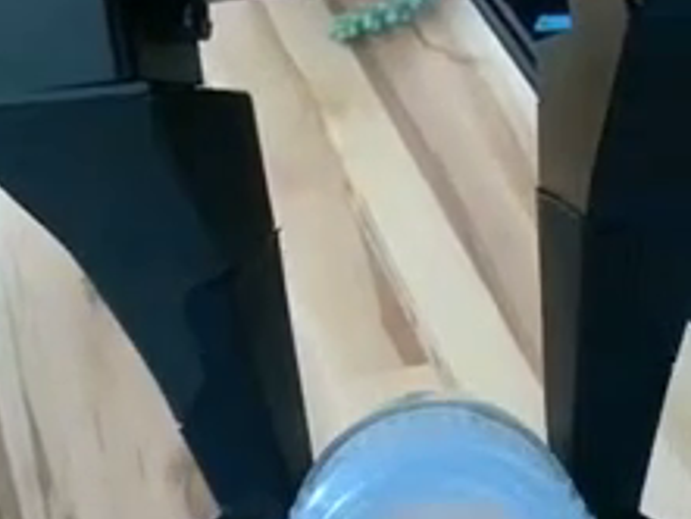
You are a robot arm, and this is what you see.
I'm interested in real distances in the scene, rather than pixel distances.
From point (542, 479) to point (64, 35) it is 6.4 centimetres.
distance from point (4, 323) to point (60, 67) is roughly 31.7 centimetres
Looking through the camera, point (4, 323) is about 40.0 centimetres away.
The estimated depth of point (414, 151) from the camera is 51.8 centimetres.
The distance from the camera to point (542, 479) is 8.8 centimetres.
Comparing how far point (345, 301) and point (64, 35) are from the camera, the nearer is point (64, 35).
Looking through the camera, point (32, 170) is about 10.9 centimetres away.
The depth at point (60, 67) is 10.5 centimetres.
